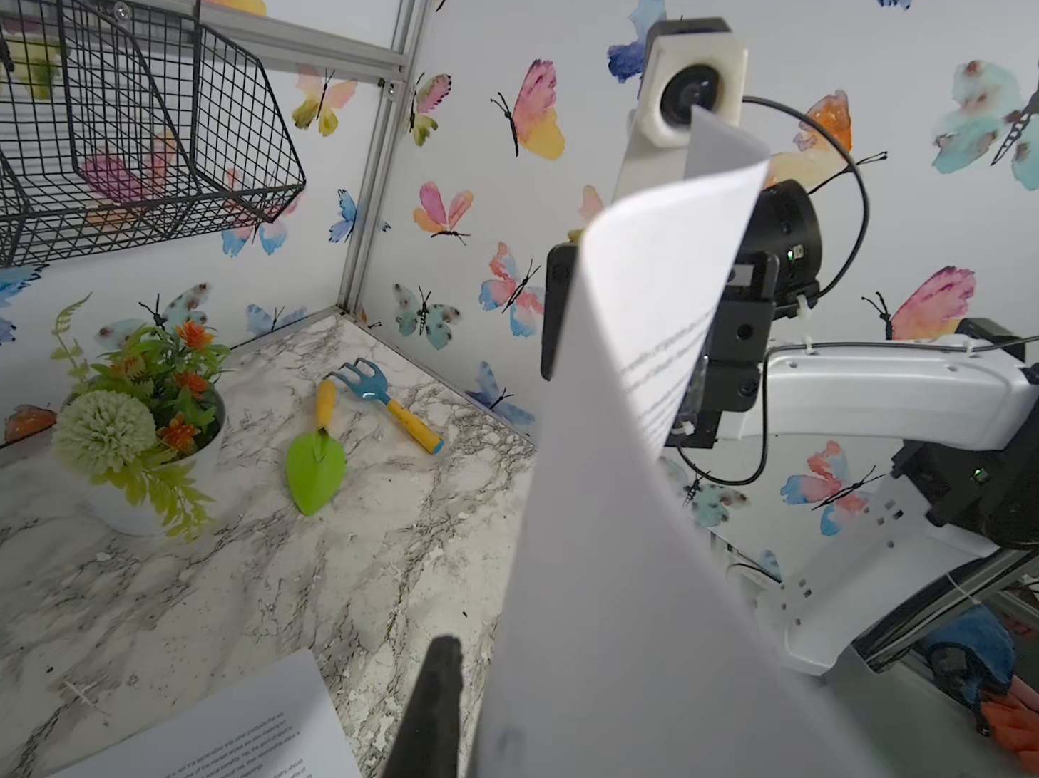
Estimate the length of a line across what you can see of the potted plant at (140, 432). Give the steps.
True span ~ 19.3 cm
Edges: (140, 321), (140, 534)
Span in pixels = 534 - 321 = 213 px
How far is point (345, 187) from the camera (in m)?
0.81
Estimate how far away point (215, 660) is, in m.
0.42
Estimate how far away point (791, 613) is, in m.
0.43
